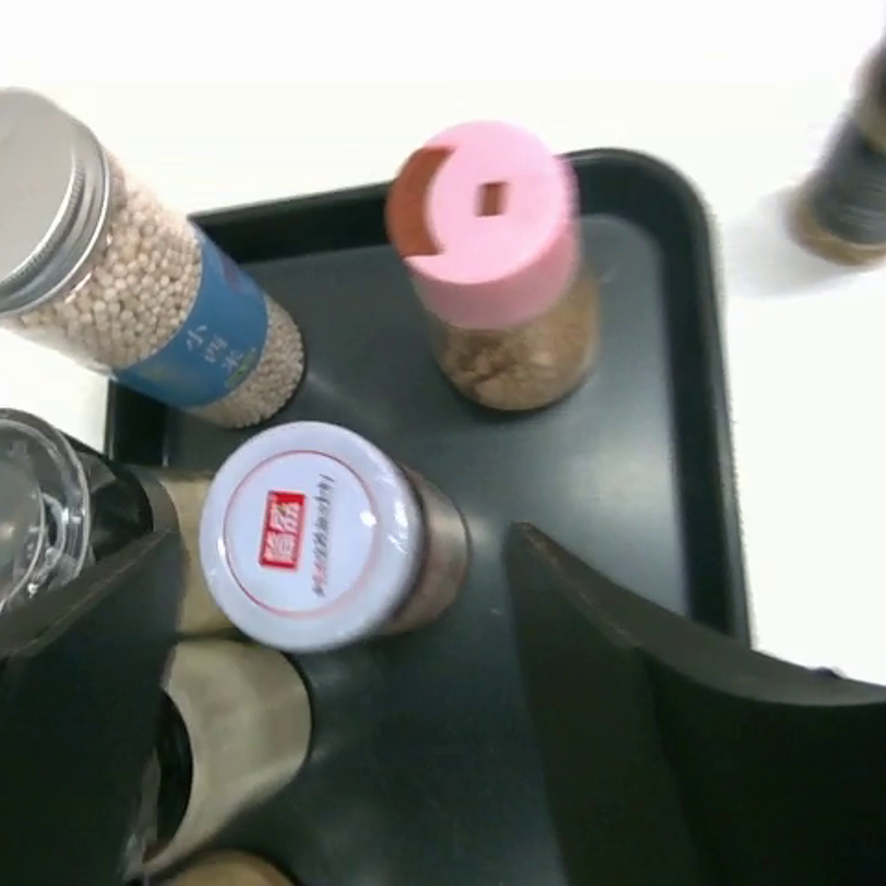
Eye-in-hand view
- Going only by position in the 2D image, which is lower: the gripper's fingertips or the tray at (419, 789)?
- The tray at (419, 789)
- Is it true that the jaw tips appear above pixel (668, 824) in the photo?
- Yep
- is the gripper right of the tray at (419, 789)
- Nope
